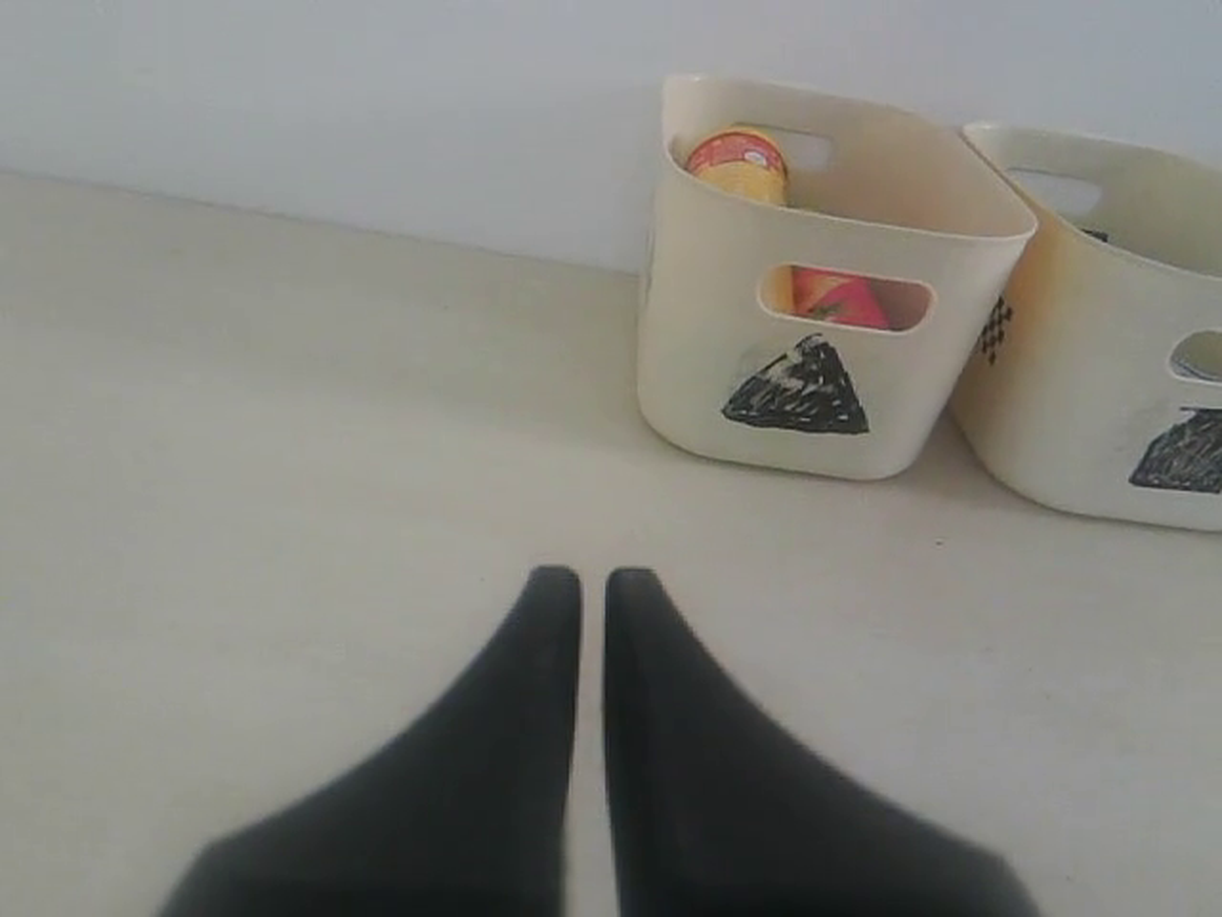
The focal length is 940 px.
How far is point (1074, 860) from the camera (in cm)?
32.0
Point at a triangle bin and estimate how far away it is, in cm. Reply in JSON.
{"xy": [707, 306], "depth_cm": 43.9}
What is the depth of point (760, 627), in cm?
39.2
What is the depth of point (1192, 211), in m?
0.59
